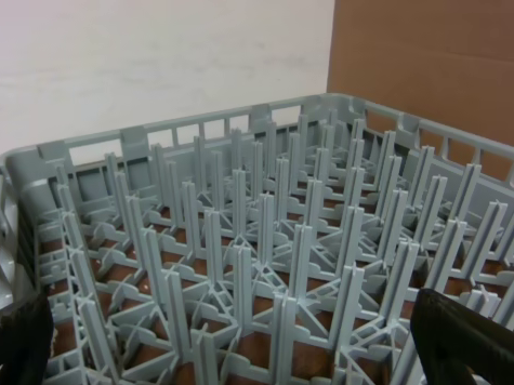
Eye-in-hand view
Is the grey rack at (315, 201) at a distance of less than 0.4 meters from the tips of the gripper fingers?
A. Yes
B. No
A.
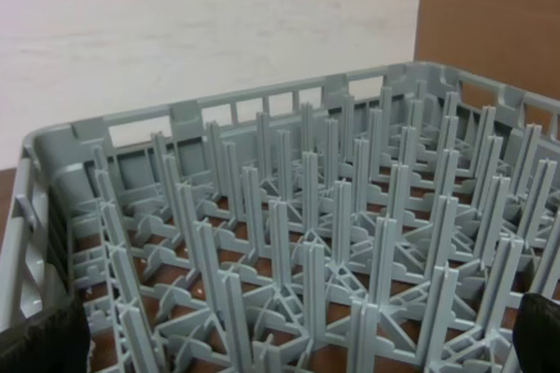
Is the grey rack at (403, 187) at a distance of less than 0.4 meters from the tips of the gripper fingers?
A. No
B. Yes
B.
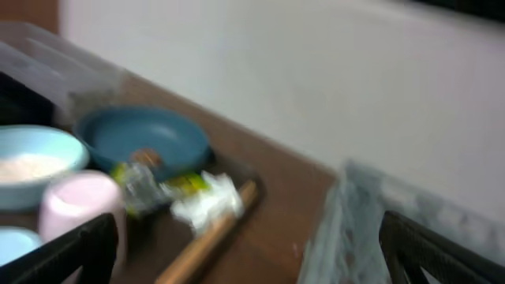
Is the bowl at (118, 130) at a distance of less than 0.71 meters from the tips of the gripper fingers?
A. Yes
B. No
A.
